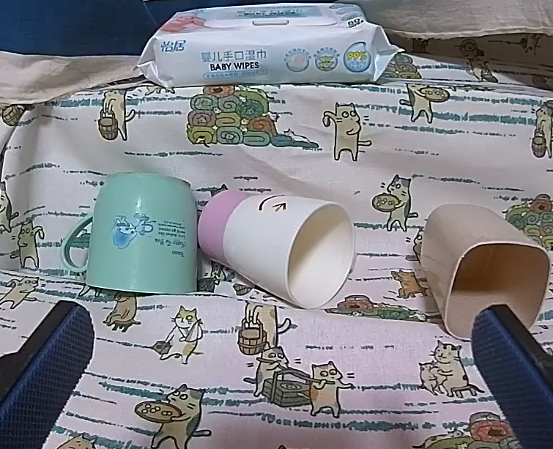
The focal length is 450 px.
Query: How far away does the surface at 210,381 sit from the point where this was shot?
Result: 255 millimeters
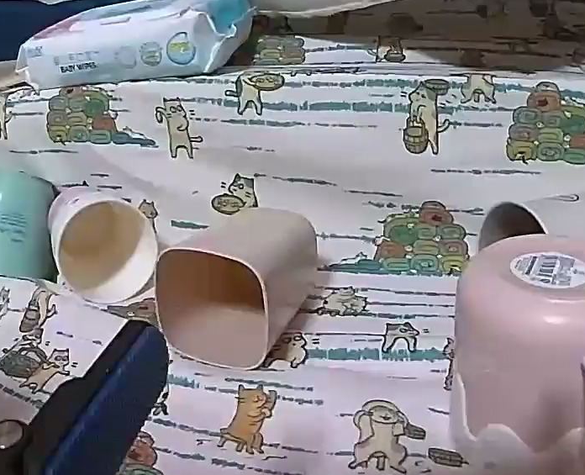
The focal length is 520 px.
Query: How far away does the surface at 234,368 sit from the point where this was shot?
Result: 286 millimeters
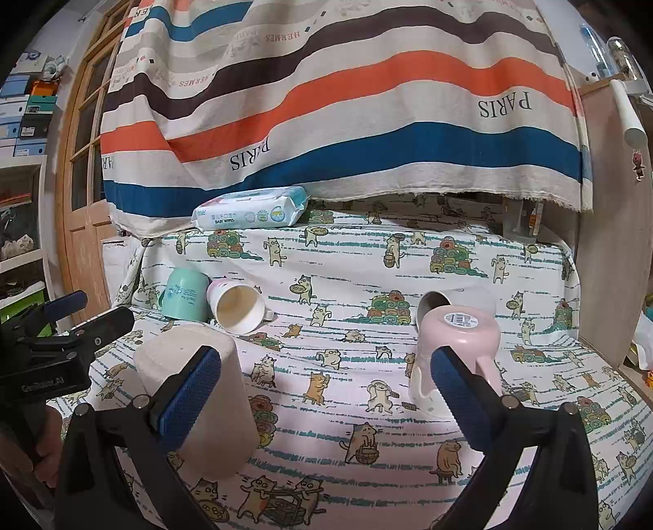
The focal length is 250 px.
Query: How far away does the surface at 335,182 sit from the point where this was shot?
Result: 448 millimeters
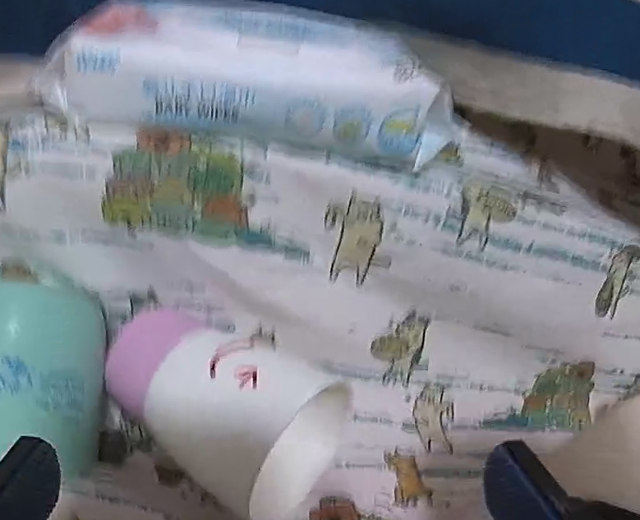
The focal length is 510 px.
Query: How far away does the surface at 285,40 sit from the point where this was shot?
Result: 247 millimeters
